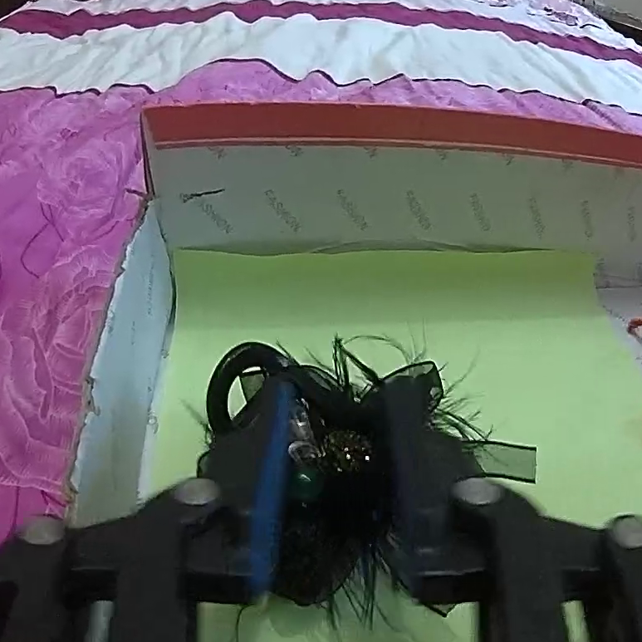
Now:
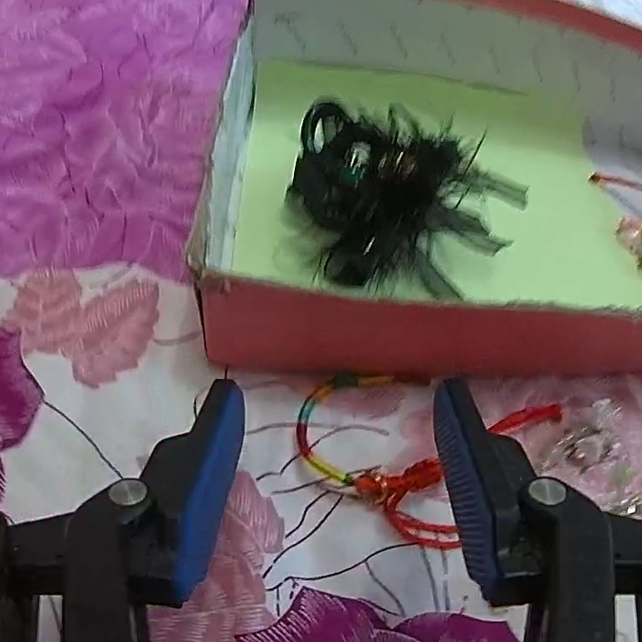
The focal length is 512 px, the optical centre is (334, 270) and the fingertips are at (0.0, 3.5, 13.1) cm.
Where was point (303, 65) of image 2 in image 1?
[231, 253]
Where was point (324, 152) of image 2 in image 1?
[246, 419]
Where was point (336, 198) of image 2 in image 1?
[265, 506]
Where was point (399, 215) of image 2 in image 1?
[351, 527]
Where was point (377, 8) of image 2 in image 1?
[316, 169]
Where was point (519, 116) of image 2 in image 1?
[516, 276]
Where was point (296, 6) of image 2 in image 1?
[208, 179]
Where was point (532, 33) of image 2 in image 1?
[528, 173]
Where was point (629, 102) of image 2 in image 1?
out of view
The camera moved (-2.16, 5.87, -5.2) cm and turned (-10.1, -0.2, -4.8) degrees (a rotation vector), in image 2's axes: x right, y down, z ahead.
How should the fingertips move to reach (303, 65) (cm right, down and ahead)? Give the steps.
Match in image 1: (231, 253)
Lens distortion: too large to triangulate
Depth by eye ≈ 24.4 cm
Right of the camera ≈ -1.6 cm
Down from the camera ≈ -10.4 cm
From the fingertips = (right, down, depth) - fingertips = (-1.6, -10.4, 24.4) - (0.0, 3.5, 13.1) = (-1.6, -13.9, 11.3) cm
Would the fingertips close on that exact spot? no
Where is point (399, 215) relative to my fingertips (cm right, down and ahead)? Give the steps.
Match in image 1: (351, 527)
Lens distortion: too large to triangulate
Depth by eye ≈ 16.8 cm
Right of the camera = (x - centre x) * depth / focal length = (399 - 334) * 16.8 / 512 = 2.1 cm
Down from the camera = (y - centre y) * depth / focal length = (215 - 270) * 16.8 / 512 = -1.8 cm
From the fingertips = (right, down, depth) - fingertips = (2.1, -1.8, 16.8) - (0.0, 3.5, 13.1) = (2.1, -5.3, 3.7) cm
Would the fingertips close on that exact spot? no
